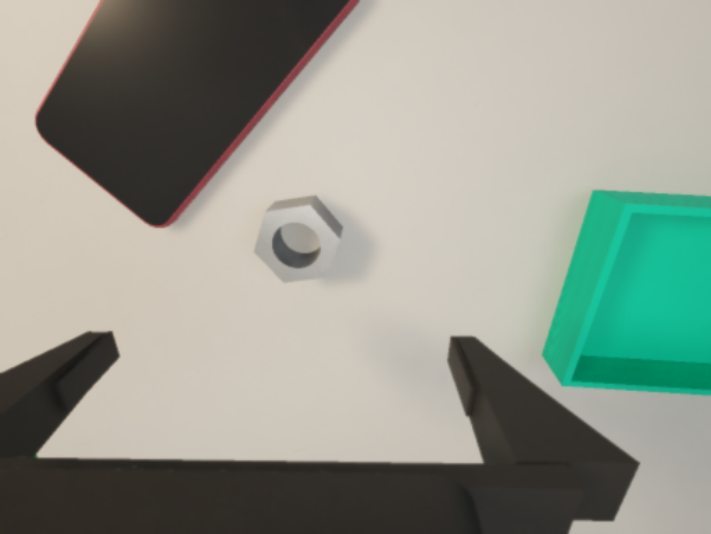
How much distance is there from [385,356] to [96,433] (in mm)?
223

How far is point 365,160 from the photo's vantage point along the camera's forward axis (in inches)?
7.38

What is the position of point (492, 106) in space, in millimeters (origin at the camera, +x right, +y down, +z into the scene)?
(64, -75, 175)

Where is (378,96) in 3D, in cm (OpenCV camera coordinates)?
(1.1, -7.9, 17.5)

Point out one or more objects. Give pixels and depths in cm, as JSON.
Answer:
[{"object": "nut", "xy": [289, 257], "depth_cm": 19.9}, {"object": "phone", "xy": [175, 91], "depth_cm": 17.0}]

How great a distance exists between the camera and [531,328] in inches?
8.81

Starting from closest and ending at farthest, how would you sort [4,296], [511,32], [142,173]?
[511,32] < [142,173] < [4,296]

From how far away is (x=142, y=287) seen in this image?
8.78 inches

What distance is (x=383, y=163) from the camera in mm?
188

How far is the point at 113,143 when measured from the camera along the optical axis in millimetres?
181

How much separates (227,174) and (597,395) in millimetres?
263

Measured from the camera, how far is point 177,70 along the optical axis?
16.7 centimetres

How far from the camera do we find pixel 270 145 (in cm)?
18.6

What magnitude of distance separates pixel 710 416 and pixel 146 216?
14.44 inches

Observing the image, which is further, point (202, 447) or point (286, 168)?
point (202, 447)

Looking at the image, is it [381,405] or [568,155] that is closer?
[568,155]

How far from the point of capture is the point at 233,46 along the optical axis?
0.16 meters

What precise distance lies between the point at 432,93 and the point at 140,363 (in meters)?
0.24
